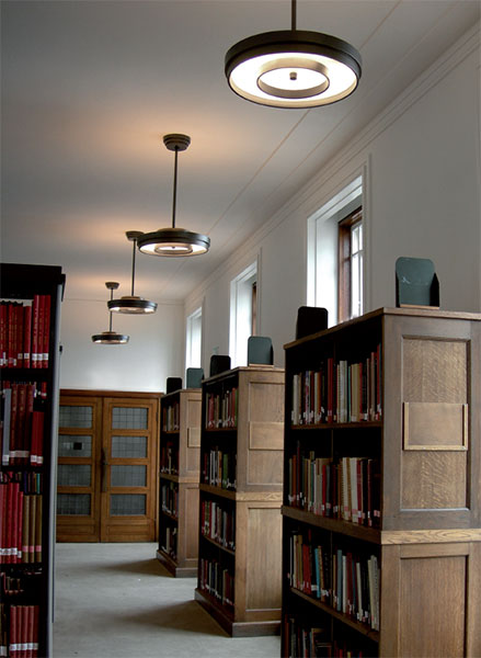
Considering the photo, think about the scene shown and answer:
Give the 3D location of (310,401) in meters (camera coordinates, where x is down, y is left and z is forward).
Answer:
(0.45, -0.43, 4.86)

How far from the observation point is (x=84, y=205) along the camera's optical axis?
8086mm

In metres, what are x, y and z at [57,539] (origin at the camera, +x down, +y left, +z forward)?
(3.21, 2.80, 12.04)

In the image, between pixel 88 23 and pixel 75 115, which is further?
pixel 75 115

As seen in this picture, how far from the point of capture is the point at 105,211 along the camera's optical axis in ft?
27.1

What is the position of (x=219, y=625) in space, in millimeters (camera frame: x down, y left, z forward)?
(2439, 171, 6477)

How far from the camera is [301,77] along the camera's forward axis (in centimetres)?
339

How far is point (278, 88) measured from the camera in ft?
11.4

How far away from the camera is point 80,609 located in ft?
23.3

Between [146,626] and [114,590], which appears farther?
[114,590]

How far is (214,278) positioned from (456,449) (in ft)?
25.2

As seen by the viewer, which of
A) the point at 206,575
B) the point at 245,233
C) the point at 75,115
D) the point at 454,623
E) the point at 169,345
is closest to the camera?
the point at 454,623

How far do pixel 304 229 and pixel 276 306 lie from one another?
1.02 metres

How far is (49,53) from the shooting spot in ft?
15.8

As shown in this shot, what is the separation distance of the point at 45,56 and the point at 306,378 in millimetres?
2563

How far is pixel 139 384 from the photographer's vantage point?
13.3 m

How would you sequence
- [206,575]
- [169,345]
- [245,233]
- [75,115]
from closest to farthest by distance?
[75,115], [206,575], [245,233], [169,345]

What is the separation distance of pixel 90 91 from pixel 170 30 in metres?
1.05

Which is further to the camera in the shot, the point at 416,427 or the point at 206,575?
the point at 206,575

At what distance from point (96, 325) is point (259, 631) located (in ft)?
25.9

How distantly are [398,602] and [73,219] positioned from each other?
20.2 ft

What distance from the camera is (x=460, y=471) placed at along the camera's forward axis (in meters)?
3.70

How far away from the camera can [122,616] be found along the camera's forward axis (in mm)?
6797
